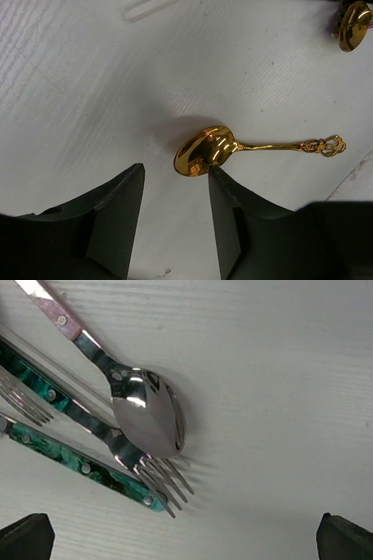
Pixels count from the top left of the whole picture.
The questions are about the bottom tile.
- the pink-handled spoon at column 145, row 412 separation from fingertips: 125 mm.
- the green-handled knife at column 16, row 422 separation from fingertips: 192 mm.
